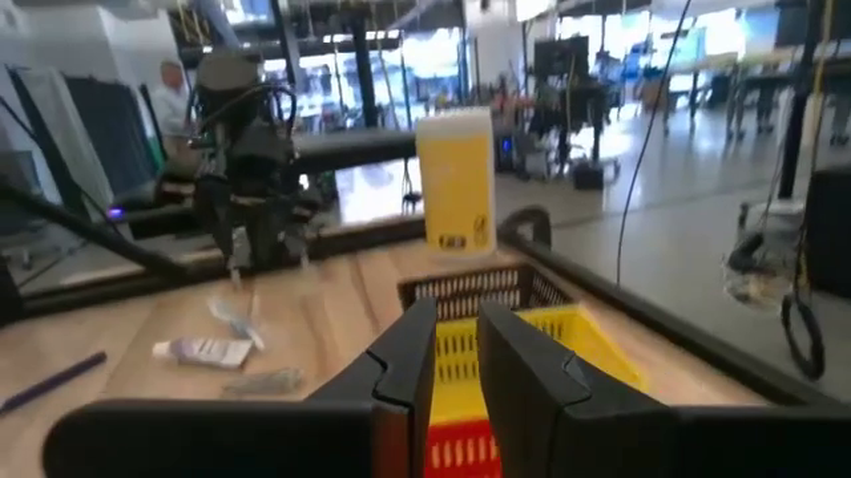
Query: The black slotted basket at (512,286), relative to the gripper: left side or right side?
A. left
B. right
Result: B
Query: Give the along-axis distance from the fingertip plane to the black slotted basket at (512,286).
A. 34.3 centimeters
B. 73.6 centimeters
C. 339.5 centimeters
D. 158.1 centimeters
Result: A
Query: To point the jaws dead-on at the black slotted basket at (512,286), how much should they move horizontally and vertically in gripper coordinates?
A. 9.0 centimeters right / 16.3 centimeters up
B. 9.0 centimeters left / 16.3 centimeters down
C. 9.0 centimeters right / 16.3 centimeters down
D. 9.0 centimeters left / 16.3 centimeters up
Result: C
